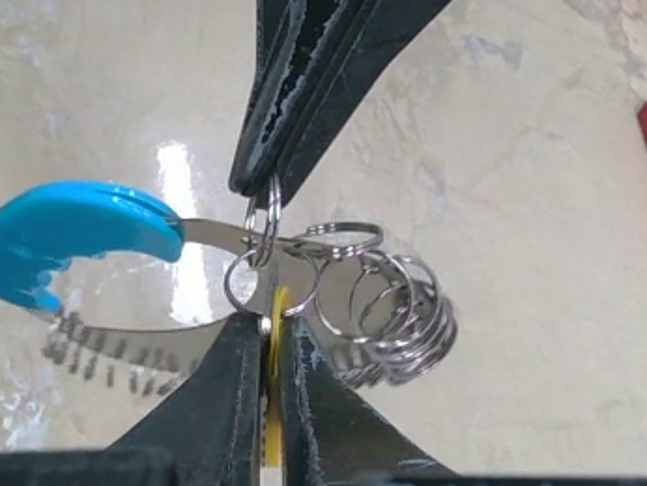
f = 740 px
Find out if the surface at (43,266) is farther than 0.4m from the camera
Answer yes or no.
no
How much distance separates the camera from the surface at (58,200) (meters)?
approximately 0.17m
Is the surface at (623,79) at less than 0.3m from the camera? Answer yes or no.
no
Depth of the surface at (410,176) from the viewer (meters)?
approximately 0.57m
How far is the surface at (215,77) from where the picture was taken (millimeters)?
approximately 554mm
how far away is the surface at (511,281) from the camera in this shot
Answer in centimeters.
approximately 56cm
